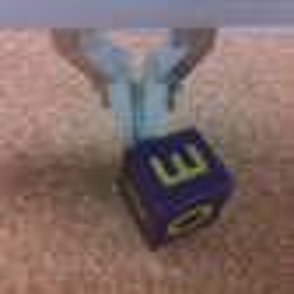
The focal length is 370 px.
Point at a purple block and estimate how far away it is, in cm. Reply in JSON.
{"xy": [176, 183], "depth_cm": 14.9}
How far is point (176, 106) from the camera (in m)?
0.233
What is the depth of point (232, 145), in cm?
21.3
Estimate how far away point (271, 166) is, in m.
0.204
